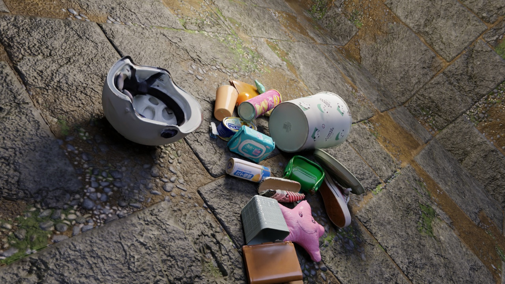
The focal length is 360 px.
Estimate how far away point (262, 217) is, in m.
0.911
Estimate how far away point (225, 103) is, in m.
1.207
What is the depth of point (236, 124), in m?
1.179
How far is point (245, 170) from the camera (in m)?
1.062
